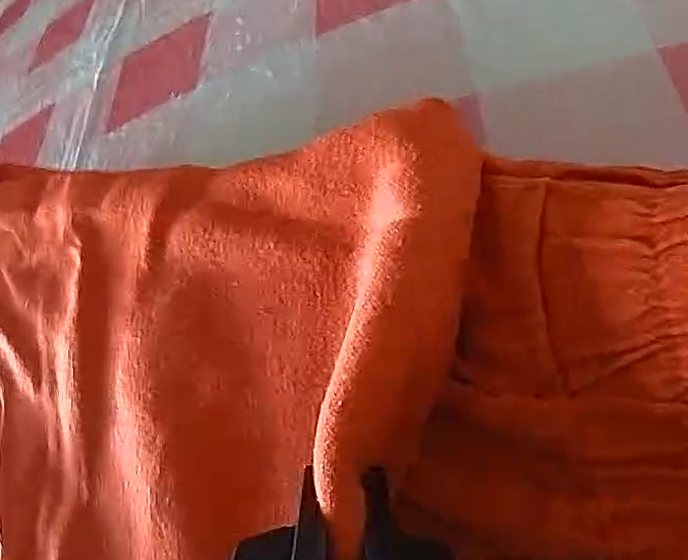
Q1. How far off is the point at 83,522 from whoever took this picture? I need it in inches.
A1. Approximately 6.1 inches.

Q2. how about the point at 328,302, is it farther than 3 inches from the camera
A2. yes

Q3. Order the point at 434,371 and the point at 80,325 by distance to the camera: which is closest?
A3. It's the point at 434,371.

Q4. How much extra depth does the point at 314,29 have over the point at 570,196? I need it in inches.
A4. By about 3.5 inches.

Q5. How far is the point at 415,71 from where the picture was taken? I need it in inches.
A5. Roughly 7.5 inches from the viewpoint.

